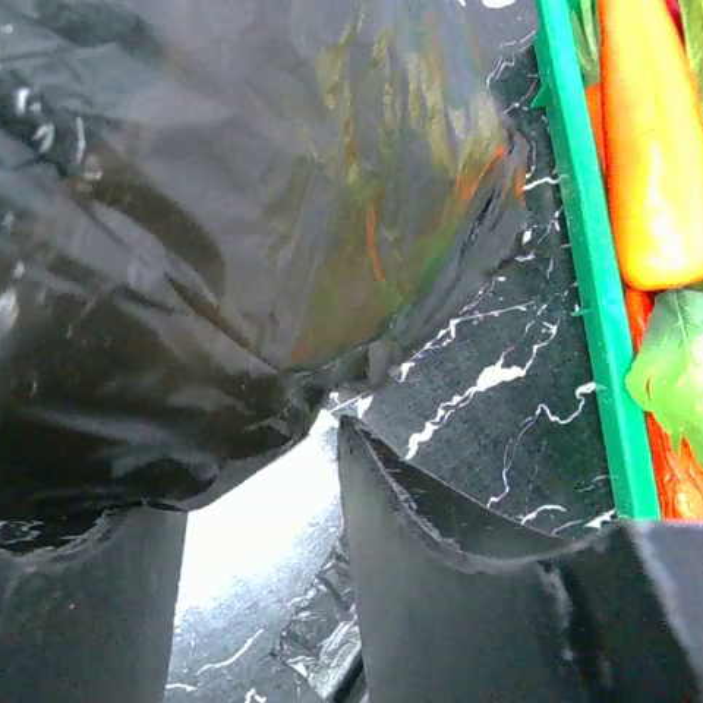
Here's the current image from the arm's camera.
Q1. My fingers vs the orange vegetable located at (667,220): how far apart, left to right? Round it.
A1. 18 centimetres right, roughly.

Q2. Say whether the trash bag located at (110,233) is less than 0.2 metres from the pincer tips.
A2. Yes.

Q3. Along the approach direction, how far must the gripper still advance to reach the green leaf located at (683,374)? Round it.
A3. Around 9 centimetres to go.

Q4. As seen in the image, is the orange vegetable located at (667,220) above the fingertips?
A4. Yes.

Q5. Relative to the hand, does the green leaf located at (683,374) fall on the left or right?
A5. The green leaf located at (683,374)? right.

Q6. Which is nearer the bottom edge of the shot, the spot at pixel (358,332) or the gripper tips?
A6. The gripper tips are nearer the bottom of the shot than the spot at pixel (358,332).

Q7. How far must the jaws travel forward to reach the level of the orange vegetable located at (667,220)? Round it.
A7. 13 centimetres from the fingertips.

